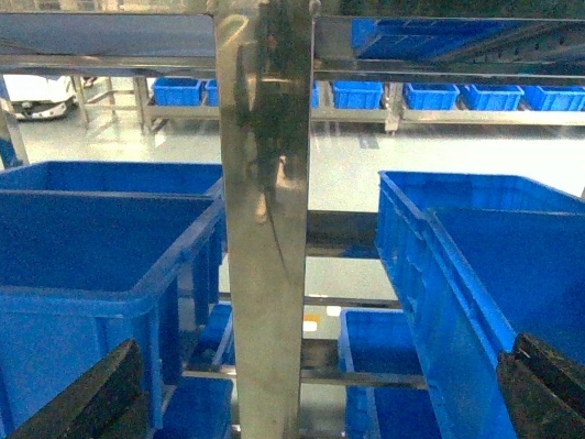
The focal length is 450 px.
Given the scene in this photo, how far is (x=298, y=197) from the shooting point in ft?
0.647

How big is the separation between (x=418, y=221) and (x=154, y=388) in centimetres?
38.8

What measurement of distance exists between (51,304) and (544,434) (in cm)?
33.9

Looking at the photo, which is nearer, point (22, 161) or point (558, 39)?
point (558, 39)

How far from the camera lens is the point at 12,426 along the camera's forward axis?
38.8cm

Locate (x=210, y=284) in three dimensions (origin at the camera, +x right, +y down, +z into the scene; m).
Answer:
(-0.115, 0.092, 0.622)

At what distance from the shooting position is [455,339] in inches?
16.66

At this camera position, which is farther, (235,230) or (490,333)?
(490,333)

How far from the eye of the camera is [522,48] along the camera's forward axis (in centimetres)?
42.9

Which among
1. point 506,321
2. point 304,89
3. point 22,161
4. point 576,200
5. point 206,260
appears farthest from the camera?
point 22,161

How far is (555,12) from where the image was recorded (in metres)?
0.163

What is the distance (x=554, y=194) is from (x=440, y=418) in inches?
22.80

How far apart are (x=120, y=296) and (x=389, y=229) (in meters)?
0.556

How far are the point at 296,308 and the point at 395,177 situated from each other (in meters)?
0.808

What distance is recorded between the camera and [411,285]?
62.2 cm

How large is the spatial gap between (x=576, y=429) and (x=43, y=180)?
3.606ft

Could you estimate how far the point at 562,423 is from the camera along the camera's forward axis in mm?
81

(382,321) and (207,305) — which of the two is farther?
(382,321)

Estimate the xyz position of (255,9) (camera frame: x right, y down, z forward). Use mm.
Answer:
(-13, -75, 162)

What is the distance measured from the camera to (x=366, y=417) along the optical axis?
845mm

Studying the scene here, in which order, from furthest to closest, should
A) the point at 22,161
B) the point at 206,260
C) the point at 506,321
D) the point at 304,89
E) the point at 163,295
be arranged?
the point at 22,161 > the point at 206,260 > the point at 163,295 > the point at 506,321 > the point at 304,89

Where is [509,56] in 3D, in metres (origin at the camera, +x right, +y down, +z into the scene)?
(0.252, -0.189, 0.529)

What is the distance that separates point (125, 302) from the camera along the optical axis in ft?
1.081
